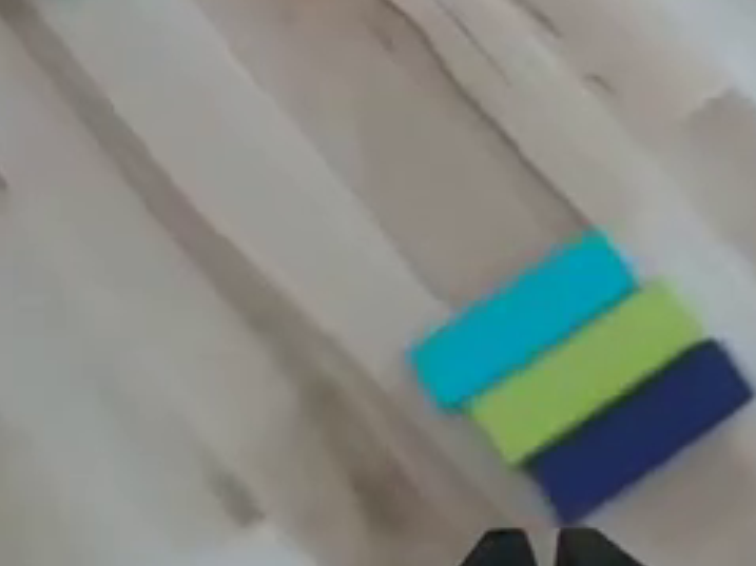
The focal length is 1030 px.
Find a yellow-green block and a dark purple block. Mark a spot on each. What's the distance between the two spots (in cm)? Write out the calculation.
Yellow-green block: at (634, 339), depth ≈ 33.2 cm
Dark purple block: at (691, 396), depth ≈ 32.9 cm
Gap across the image ≈ 2.5 cm
Depth gap = 33.2 - 32.9 = 0.3 cm
Straight-line distance = √(gap across the image² + depth gap²) = √(2.5² + 0.3²) = 2.5 cm
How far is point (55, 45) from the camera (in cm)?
35.8
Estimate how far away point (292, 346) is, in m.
0.34
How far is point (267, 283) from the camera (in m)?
0.34
